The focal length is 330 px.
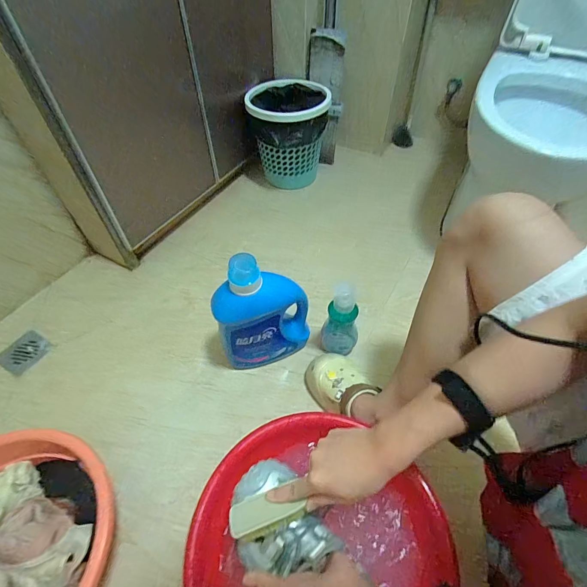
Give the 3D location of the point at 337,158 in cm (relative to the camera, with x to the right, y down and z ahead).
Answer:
(16.0, -49.8, 123.0)

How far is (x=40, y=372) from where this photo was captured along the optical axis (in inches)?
29.92

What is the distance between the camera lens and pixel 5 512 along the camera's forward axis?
0.507 metres

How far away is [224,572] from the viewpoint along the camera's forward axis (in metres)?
0.471

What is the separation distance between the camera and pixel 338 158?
4.052 feet

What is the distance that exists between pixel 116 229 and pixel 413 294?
78.9cm

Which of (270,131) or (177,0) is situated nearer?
(177,0)

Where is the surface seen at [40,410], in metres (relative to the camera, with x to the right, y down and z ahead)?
(-0.531, 0.245, 0.701)

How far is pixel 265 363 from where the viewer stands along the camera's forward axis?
2.493 ft

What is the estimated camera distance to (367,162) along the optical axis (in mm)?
1310

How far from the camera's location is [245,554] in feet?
1.411

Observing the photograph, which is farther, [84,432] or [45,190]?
[45,190]

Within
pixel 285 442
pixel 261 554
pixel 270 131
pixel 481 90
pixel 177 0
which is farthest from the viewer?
pixel 270 131

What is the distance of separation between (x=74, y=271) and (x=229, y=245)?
0.438m

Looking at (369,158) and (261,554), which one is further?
(369,158)

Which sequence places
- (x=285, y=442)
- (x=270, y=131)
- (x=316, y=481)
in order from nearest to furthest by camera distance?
(x=316, y=481) < (x=285, y=442) < (x=270, y=131)

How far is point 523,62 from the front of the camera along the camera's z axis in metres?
0.831

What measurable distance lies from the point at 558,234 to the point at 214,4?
96.7cm

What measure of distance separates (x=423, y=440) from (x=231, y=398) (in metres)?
0.477

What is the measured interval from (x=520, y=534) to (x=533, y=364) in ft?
0.610

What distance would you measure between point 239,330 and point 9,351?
0.595m

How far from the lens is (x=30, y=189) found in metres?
0.804

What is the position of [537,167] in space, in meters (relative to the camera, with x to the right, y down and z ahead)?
(0.673, -0.346, 0.922)
